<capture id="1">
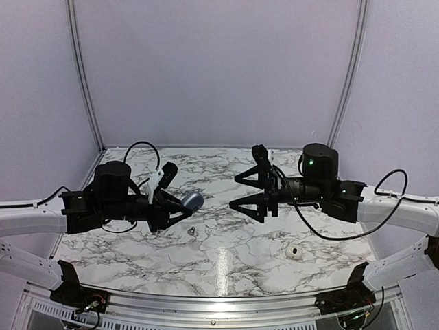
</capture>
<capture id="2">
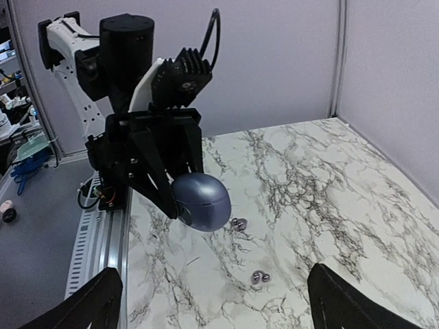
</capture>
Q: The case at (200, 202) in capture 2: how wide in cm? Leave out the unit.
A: 4.2
